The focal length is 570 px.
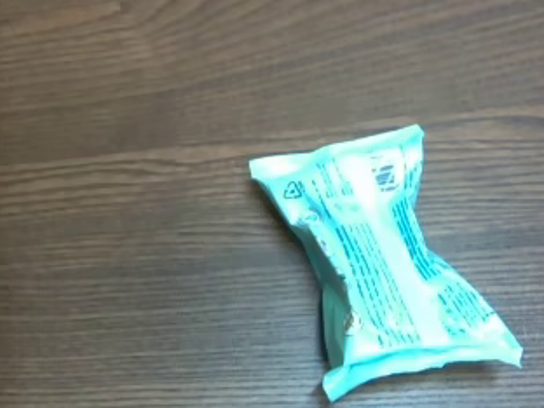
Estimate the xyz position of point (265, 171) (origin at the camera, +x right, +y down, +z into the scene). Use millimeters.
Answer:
(-4, -16, 298)

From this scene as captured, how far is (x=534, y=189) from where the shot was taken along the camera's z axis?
0.313 metres

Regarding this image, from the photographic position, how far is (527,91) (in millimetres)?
342

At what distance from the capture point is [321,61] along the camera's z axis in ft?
1.161

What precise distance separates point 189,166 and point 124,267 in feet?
0.227

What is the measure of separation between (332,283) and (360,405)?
57 mm

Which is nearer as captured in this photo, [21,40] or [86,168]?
[86,168]

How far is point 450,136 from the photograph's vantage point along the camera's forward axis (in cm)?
32.8

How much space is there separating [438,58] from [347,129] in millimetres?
72

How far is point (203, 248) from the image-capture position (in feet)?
0.978

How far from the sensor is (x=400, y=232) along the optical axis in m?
0.269

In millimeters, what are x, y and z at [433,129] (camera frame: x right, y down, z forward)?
(86, -40, 330)

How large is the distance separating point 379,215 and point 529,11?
0.182 metres

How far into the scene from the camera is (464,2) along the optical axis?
0.373m

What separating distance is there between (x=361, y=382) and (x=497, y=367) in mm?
70

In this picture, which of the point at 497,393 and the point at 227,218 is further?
the point at 227,218

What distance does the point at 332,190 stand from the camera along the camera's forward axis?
0.280m

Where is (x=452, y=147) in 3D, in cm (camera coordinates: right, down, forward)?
(9.4, -3.0, 32.5)

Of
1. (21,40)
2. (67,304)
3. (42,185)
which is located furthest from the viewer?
(21,40)

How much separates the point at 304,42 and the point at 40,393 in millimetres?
253

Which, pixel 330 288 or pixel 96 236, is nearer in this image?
pixel 330 288

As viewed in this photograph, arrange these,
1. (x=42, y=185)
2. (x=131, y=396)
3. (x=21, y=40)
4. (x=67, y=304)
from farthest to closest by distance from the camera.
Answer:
(x=21, y=40) → (x=42, y=185) → (x=67, y=304) → (x=131, y=396)

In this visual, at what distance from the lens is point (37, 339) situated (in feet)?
0.900
